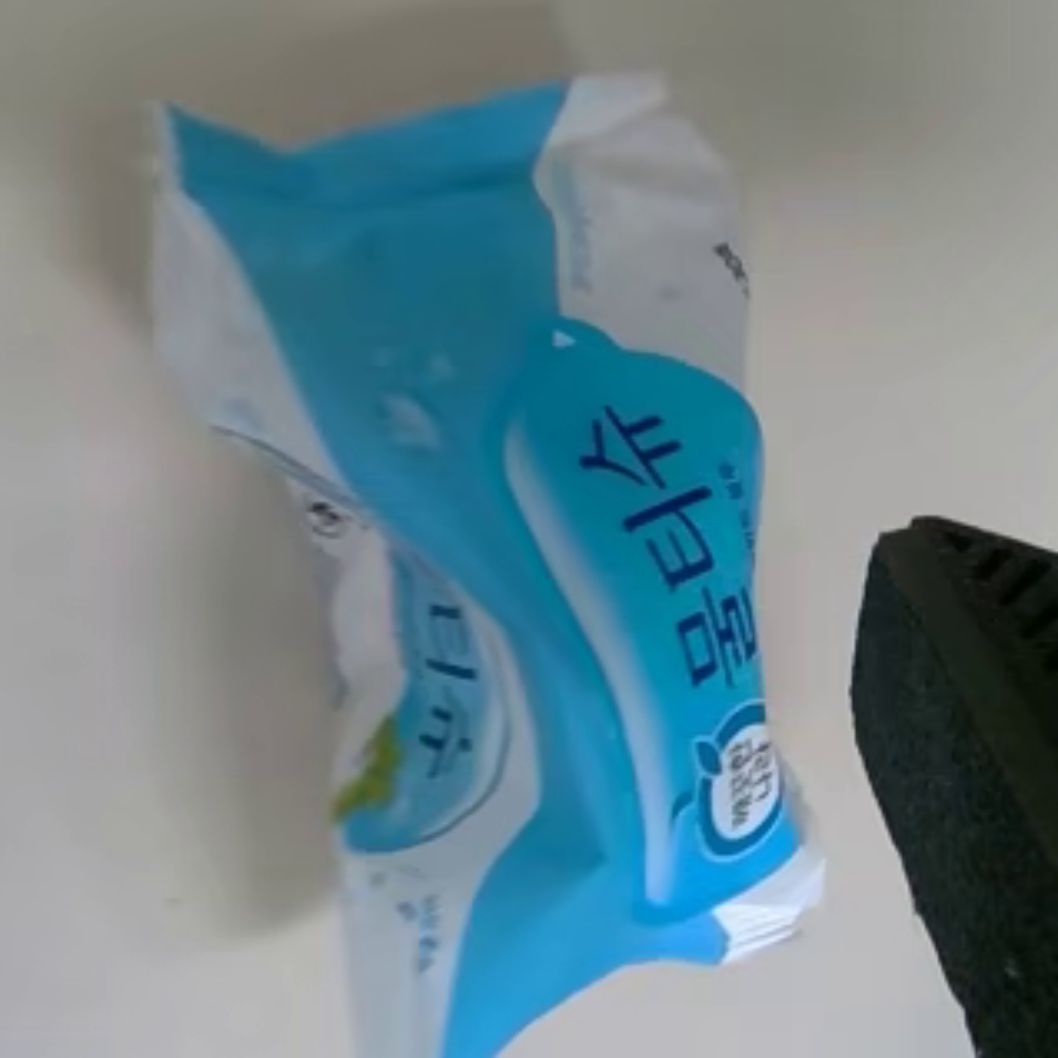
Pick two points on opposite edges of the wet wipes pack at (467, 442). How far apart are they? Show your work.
Physical span ~ 11.5 cm
Endpoints: (426, 114), (540, 1012)
Span in the image = sqrt((540 - 426)**2 + (1012 - 114)**2) = 905 px
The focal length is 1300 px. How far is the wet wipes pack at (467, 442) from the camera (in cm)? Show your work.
Depth = focal length * physical span / span in the image = 1300 * 11.5 / 905 = 16.5 cm
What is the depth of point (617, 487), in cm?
14.8
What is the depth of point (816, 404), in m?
0.248
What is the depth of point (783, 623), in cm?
24.7
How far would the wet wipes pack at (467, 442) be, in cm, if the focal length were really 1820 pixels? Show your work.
Depth = focal length * physical span / span in the image = 1820 * 11.5 / 905 = 23.1 cm
